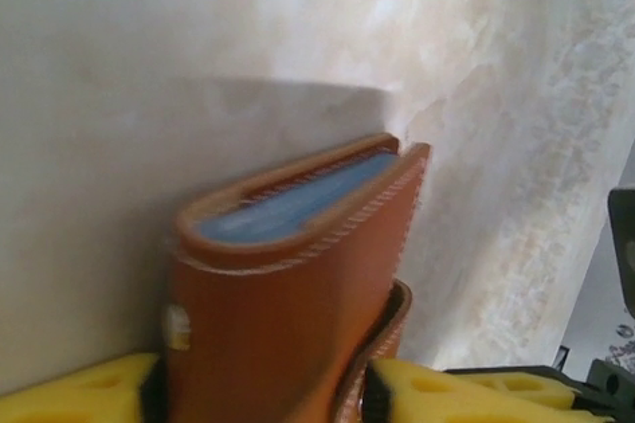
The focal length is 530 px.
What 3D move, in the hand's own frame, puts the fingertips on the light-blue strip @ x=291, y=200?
0.4 centimetres to the right / 3.0 centimetres up / 1.2 centimetres forward

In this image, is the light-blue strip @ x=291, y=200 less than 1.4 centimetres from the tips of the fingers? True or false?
False

